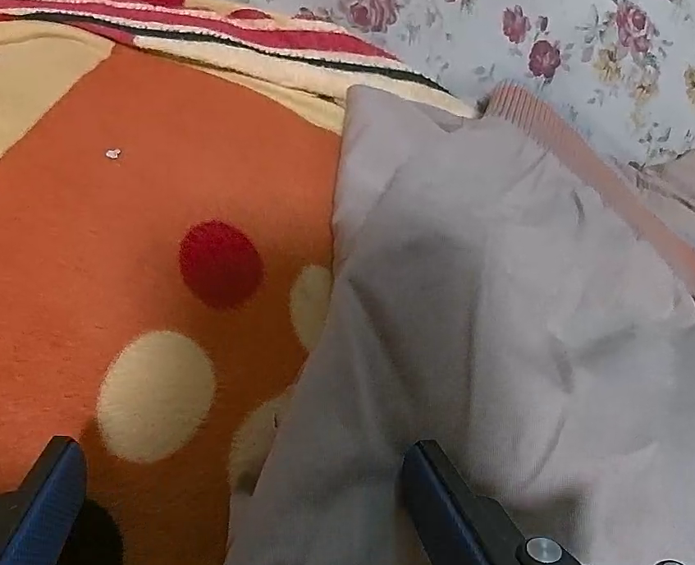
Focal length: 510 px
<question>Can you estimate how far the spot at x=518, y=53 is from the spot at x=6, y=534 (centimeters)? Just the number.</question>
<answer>29.5</answer>
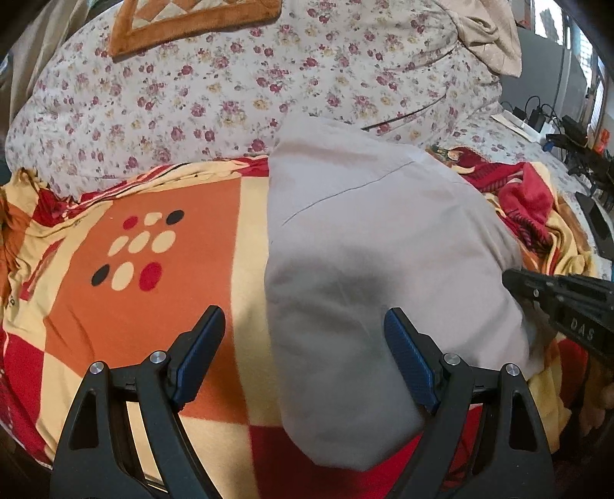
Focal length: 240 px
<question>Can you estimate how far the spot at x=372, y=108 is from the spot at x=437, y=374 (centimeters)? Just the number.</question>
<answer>49.1</answer>
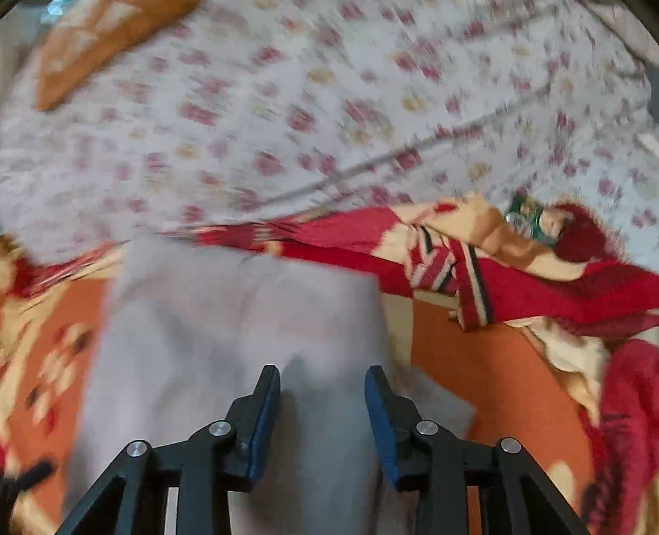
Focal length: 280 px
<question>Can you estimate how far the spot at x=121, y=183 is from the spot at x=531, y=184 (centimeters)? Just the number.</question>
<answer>53.4</answer>
